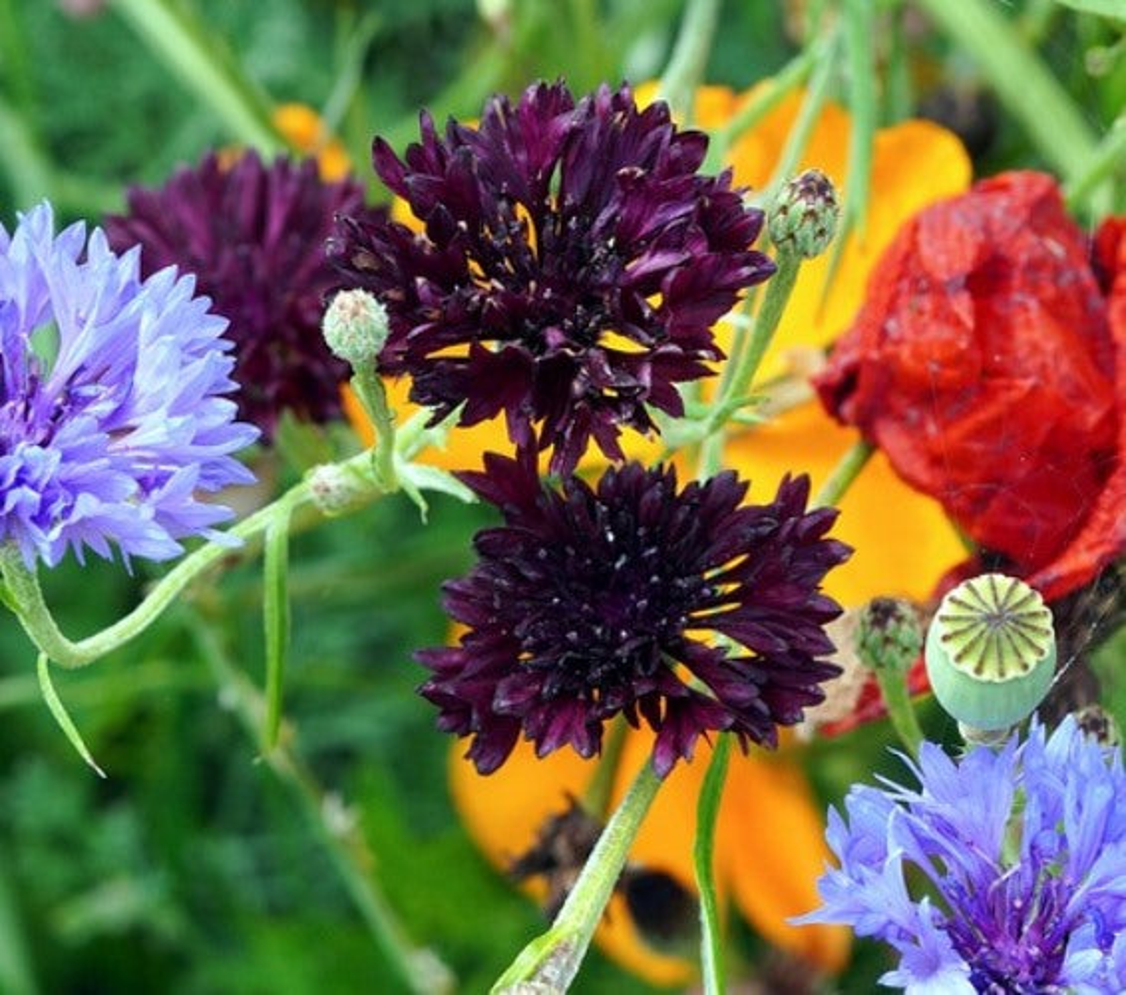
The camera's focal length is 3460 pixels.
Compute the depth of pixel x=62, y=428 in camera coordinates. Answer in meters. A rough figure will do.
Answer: about 0.35 m
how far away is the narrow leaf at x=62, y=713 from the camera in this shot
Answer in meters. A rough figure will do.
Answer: about 0.35 m
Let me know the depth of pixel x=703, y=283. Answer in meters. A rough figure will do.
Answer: about 0.36 m
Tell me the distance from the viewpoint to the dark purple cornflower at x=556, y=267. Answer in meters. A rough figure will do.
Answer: about 0.36 m
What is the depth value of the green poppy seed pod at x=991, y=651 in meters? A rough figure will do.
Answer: about 0.34 m
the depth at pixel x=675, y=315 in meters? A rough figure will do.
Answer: about 0.36 m
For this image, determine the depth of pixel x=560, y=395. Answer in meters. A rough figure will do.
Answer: about 0.36 m
